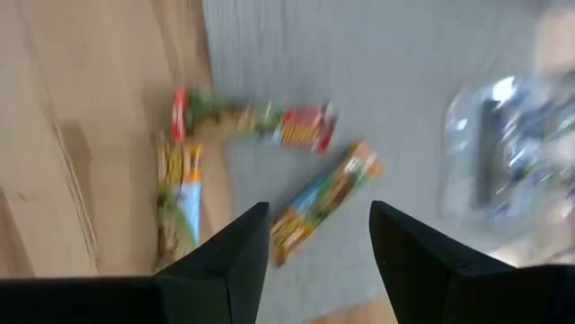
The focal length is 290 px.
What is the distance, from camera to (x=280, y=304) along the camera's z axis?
284 millimetres

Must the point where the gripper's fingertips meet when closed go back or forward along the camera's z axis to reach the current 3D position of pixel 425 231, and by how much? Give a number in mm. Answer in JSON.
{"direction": "back", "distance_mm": 33}

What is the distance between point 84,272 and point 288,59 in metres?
0.232

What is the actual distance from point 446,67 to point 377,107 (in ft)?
0.294

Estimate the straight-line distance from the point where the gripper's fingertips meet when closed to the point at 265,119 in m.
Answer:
0.137

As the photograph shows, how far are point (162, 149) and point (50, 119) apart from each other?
7.5 centimetres

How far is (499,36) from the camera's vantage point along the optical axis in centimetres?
31.4

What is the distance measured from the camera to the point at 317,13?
0.245 meters

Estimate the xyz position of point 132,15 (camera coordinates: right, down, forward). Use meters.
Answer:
(-0.111, -0.103, 0.203)

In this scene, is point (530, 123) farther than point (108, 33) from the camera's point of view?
Yes

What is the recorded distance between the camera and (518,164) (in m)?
0.329

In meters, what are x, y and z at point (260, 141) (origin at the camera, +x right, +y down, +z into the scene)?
(-0.025, -0.018, 0.249)

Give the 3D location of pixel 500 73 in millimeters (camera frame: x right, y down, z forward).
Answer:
(234, -100, 324)

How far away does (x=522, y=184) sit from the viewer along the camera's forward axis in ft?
1.109

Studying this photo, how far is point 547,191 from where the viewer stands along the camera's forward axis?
14.73 inches

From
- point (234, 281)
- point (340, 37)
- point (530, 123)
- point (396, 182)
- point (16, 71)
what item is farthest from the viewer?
point (530, 123)

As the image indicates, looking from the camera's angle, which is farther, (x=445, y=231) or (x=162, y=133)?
(x=445, y=231)

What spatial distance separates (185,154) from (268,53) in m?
0.104

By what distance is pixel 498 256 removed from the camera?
1.241 feet

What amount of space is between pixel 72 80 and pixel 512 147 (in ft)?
1.371

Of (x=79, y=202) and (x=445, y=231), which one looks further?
(x=445, y=231)

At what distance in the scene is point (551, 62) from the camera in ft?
1.137

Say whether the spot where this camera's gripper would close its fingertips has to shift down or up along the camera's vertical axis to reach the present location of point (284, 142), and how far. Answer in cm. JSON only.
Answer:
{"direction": "up", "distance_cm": 3.5}

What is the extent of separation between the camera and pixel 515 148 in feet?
1.069

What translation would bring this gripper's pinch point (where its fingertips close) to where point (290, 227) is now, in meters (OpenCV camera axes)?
(-0.011, 0.037, 0.146)

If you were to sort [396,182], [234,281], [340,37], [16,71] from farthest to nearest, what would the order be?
[396,182]
[340,37]
[16,71]
[234,281]

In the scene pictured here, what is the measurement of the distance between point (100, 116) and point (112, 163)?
0.113ft
